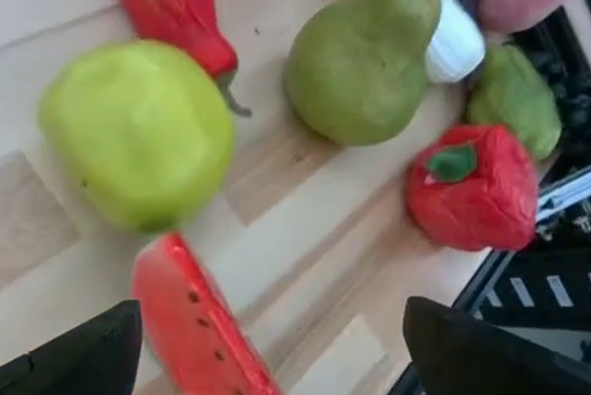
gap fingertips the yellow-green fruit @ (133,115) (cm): 8.5
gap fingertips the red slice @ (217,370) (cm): 6.6
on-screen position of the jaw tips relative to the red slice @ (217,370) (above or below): above
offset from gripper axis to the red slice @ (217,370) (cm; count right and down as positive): -1.7, 4.8
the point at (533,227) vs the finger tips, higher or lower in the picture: higher
